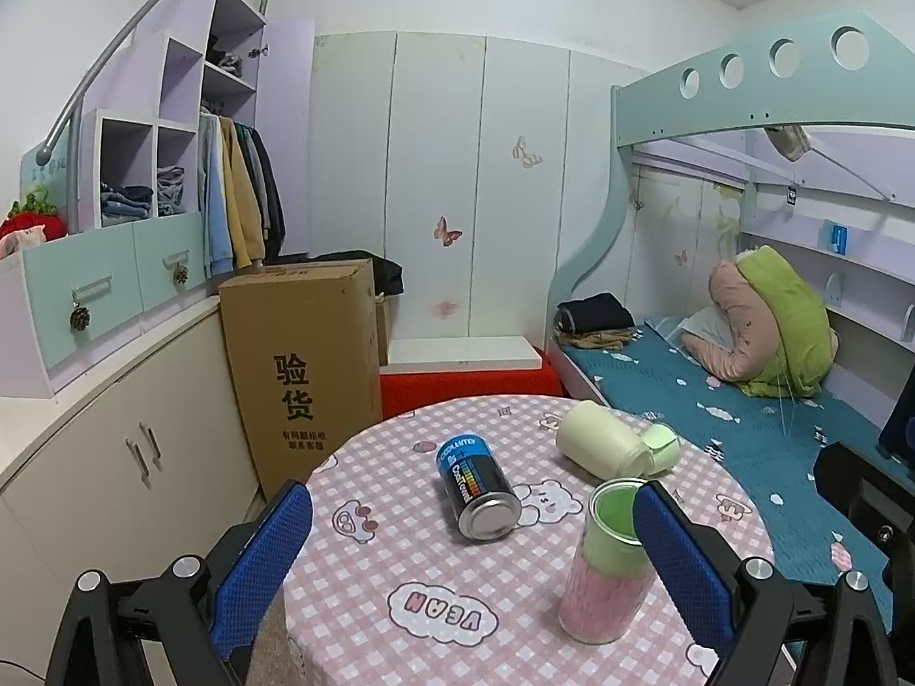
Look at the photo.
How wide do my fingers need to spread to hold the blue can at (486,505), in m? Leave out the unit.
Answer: 0.059
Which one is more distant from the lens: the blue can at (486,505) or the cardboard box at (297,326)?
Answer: cardboard box
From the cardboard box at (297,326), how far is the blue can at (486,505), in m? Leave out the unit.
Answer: 0.907
